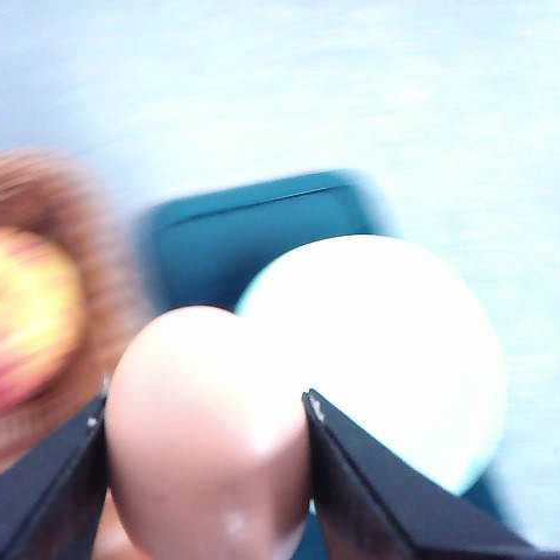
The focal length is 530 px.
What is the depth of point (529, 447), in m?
0.344
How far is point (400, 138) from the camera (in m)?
0.405
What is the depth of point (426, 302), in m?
0.297
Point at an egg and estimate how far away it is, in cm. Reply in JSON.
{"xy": [207, 425], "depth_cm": 9.7}
